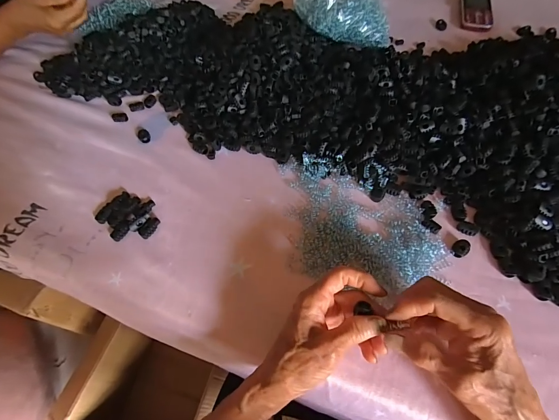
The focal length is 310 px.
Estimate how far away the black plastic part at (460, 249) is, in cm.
36.2
